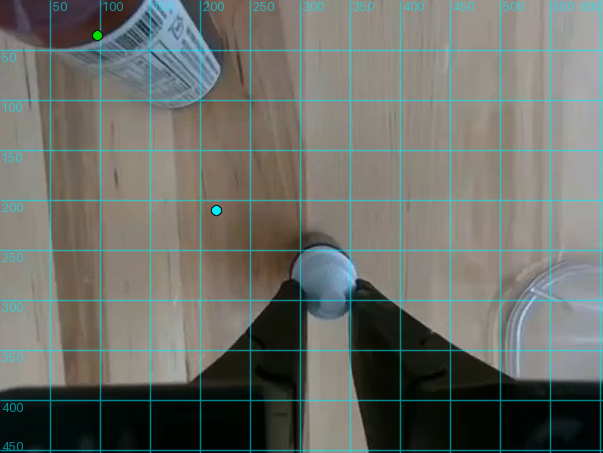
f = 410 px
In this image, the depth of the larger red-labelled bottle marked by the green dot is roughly 6.7 cm.
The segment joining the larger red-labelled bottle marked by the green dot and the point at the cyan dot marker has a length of 7.7 cm.
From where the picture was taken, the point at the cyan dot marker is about 13.9 cm away.
